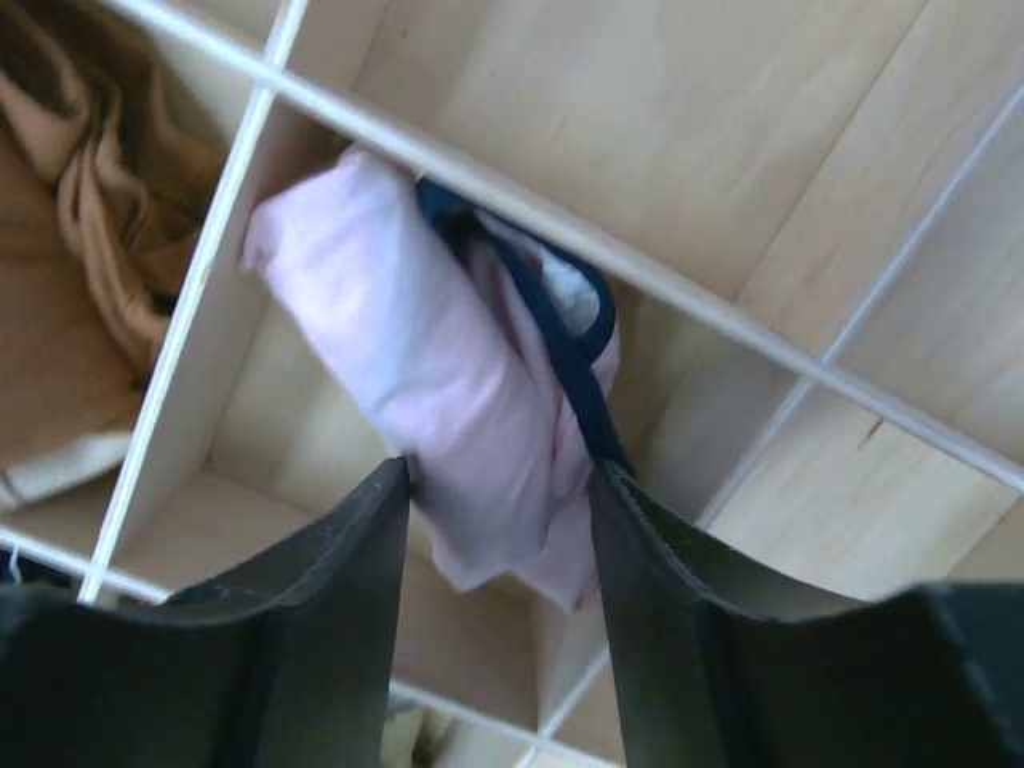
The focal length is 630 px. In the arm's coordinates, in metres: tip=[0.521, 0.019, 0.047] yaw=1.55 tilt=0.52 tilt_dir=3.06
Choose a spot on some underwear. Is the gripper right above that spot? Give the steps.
Underwear: at (432, 370)
Where the gripper would land: (501, 472)
Error right in the picture ≈ -0.014 m
Error up in the picture ≈ 0.030 m
Picture right, in the arm's axes = (cos(yaw), sin(yaw)) = (cos(1.55), sin(1.55)) = (0.021, 1.000)
Picture up, in the arm's axes = (-sin(yaw), cos(yaw)) = (-1.000, 0.021)
Move = error right × picture right + error up × picture up = -0.014 × (0.021, 1.000) + 0.030 × (-1.000, 0.021) = (-0.030, -0.013) m
New position = tip + move = (0.521, 0.019) + (-0.030, -0.013) = (0.491, 0.006) m
Length of the move = √((-0.030)² + (-0.013)²) = 0.033 m
Lined up (within 0.02 m)? 0.033 ≥ 0.02, so no
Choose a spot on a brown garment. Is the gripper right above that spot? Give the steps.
Brown garment: at (98, 207)
Where the gripper would land: (501, 472)
Error right in the picture ≈ -0.077 m
Error up in the picture ≈ 0.062 m
Picture right, in the arm's axes = (cos(yaw), sin(yaw)) = (cos(1.55), sin(1.55)) = (0.021, 1.000)
Picture up, in the arm's axes = (-sin(yaw), cos(yaw)) = (-1.000, 0.021)
Move = error right × picture right + error up × picture up = -0.077 × (0.021, 1.000) + 0.062 × (-1.000, 0.021) = (-0.064, -0.076) m
New position = tip + move = (0.521, 0.019) + (-0.064, -0.076) = (0.457, -0.057) m
Length of the move = √((-0.064)² + (-0.076)²) = 0.099 m
Lined up (within 0.02 m)? 0.099 ≥ 0.02, so no
